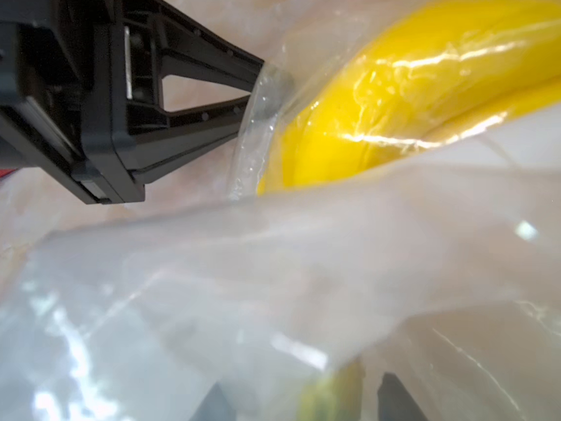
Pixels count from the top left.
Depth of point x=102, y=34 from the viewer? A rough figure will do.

5 inches

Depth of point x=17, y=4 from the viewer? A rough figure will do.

4 inches

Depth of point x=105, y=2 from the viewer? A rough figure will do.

5 inches

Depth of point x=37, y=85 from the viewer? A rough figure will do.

4 inches

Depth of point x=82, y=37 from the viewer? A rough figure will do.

4 inches

